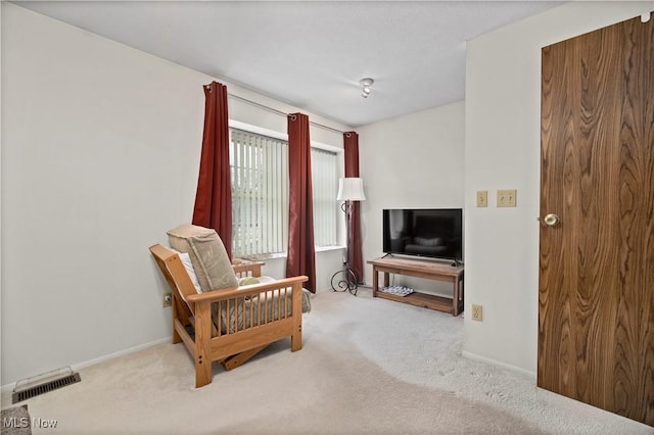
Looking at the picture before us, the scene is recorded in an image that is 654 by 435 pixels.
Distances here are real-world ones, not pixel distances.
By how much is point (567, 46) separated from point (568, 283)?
1.38 metres

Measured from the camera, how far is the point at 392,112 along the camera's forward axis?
3.83 meters

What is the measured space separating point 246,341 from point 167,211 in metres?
1.29

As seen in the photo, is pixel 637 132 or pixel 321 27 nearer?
pixel 637 132

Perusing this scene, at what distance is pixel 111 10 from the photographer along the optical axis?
1890 mm

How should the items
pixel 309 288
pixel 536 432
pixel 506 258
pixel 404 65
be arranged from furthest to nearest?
pixel 309 288 > pixel 404 65 > pixel 506 258 > pixel 536 432

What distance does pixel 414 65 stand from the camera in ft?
8.51

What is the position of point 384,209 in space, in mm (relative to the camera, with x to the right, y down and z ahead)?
(795, -105, 4039)

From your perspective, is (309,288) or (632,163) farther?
(309,288)

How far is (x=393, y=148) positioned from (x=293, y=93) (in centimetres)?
160

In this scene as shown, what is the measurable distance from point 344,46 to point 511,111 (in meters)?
1.30

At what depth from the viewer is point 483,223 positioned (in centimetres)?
213

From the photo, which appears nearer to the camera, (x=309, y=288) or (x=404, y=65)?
(x=404, y=65)

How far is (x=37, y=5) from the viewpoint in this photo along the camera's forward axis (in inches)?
72.4

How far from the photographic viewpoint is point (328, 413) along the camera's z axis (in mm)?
1571

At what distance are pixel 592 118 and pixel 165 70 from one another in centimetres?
302

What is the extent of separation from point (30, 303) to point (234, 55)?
2267 mm

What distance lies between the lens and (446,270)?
3.18 metres

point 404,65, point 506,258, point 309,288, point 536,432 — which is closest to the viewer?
point 536,432

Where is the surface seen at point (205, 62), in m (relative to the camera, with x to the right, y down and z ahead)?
(-1.04, -1.33, 2.52)

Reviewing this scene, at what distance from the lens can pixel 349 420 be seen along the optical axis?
4.98ft

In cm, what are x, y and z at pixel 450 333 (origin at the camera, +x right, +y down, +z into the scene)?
(110, 104, 263)

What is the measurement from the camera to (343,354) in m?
2.22
